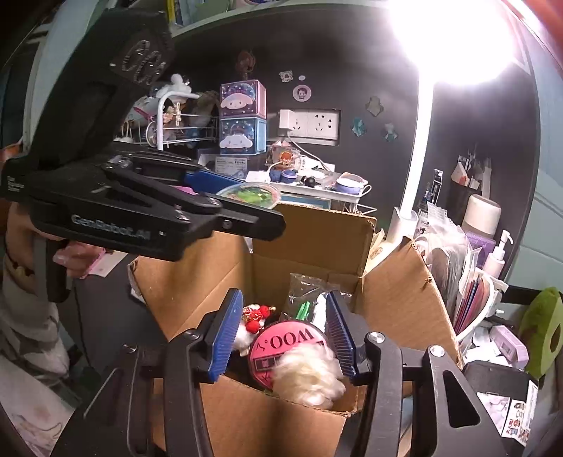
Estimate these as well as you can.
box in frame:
Y
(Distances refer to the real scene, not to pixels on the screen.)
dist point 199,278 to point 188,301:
2.2 centimetres
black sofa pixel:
black sofa not visible
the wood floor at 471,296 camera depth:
no wood floor in this image
